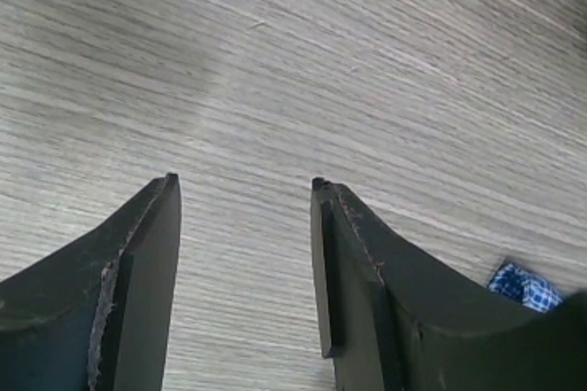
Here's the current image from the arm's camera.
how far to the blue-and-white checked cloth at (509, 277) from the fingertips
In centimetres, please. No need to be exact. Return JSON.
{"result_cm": 17}
